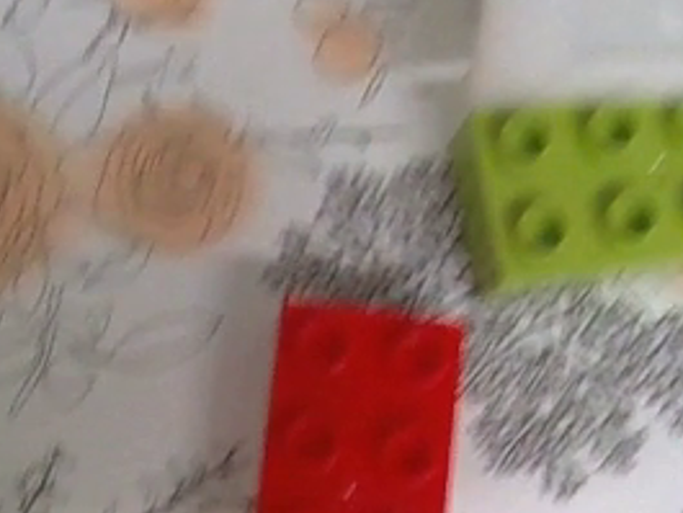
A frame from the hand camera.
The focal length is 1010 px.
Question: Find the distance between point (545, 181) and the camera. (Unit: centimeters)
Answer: About 17.7 centimeters.

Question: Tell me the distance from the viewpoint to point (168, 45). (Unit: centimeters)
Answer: About 19.6 centimeters.

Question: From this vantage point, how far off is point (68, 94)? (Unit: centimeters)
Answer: About 19.2 centimeters.

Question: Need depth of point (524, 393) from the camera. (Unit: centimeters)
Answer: About 18.9 centimeters.

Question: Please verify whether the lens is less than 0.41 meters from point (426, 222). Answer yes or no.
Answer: Yes.

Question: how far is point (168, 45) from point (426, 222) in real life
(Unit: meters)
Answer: About 0.061 meters.

